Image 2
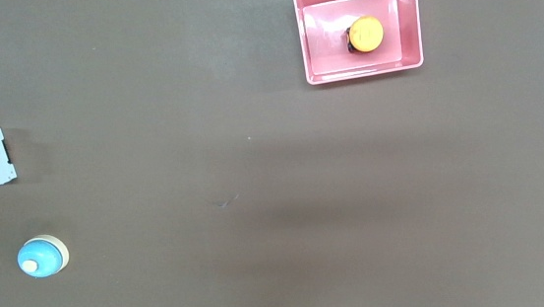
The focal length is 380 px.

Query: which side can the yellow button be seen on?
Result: right
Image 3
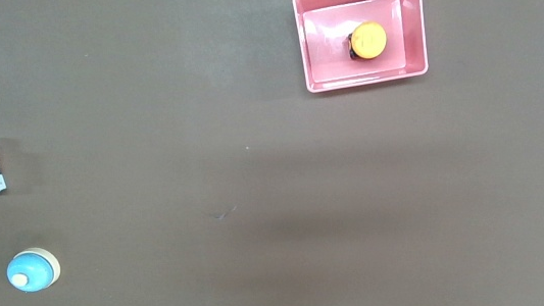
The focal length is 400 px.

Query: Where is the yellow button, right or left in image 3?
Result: right
